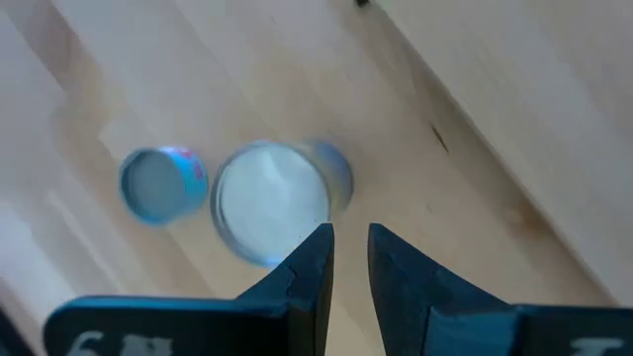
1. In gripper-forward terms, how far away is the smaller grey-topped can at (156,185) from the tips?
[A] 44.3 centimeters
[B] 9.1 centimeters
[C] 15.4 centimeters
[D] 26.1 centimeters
[C]
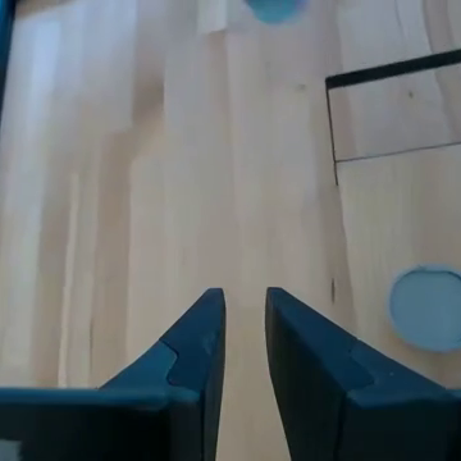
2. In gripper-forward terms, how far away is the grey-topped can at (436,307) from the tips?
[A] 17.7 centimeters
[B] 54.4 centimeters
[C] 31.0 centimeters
[A]
